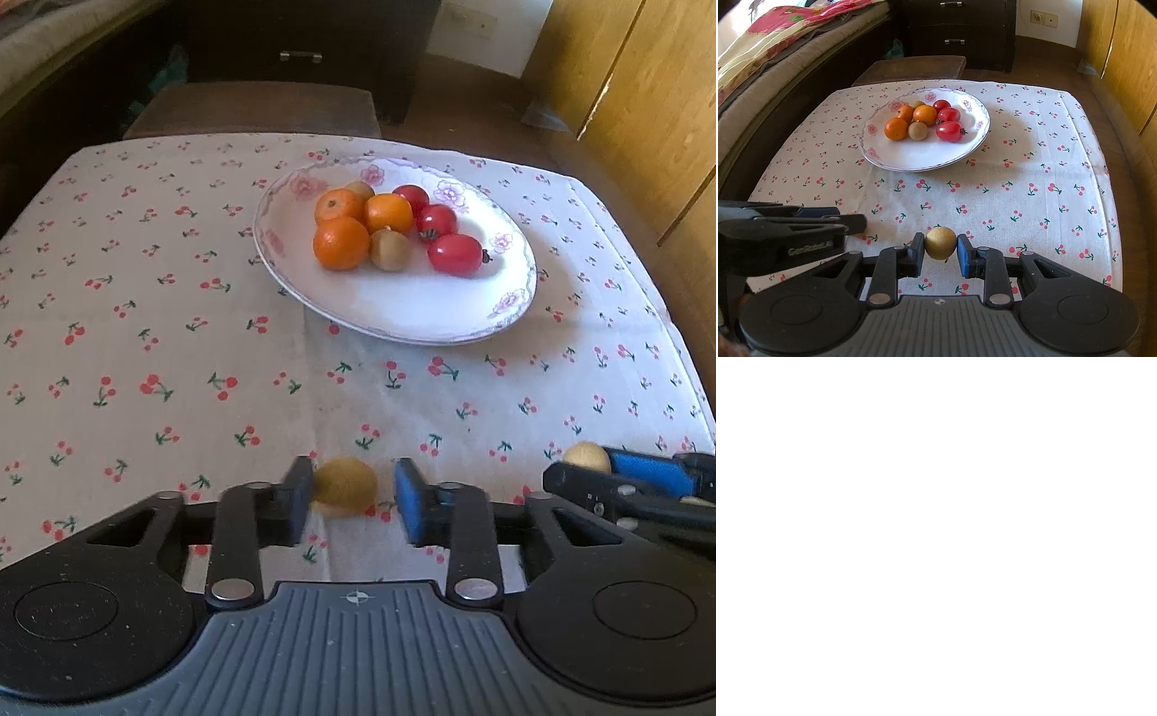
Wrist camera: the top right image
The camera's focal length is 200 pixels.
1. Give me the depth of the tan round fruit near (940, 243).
0.136 metres
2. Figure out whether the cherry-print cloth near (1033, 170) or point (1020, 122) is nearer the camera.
the cherry-print cloth near (1033, 170)
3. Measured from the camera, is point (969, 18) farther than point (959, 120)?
yes
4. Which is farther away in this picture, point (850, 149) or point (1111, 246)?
point (850, 149)
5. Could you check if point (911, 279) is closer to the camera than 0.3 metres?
yes
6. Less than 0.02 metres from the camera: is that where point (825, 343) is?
no
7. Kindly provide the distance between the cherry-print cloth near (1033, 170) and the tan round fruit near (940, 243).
0.170 metres
